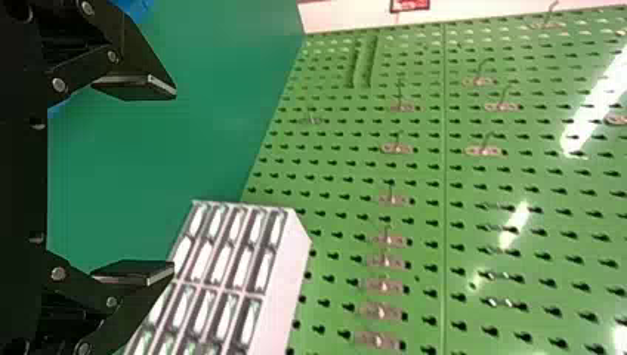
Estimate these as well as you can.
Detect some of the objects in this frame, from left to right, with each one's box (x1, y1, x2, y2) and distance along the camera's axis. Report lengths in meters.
- white compartment box: [124, 201, 311, 355]; 0.528 m
- green pegboard: [243, 6, 627, 355]; 0.712 m
- metal pegboard hook: [302, 104, 322, 124]; 0.946 m
- metal pegboard hook: [353, 263, 405, 300]; 0.635 m
- metal pegboard hook: [358, 297, 404, 321]; 0.607 m
- metal pegboard hook: [379, 182, 410, 207]; 0.734 m
- metal pegboard hook: [382, 130, 413, 154]; 0.809 m
- metal pegboard hook: [390, 77, 414, 112]; 0.892 m
- metal pegboard hook: [463, 58, 494, 86]; 0.889 m
- metal pegboard hook: [466, 132, 503, 157]; 0.750 m
- metal pegboard hook: [485, 83, 519, 112]; 0.814 m

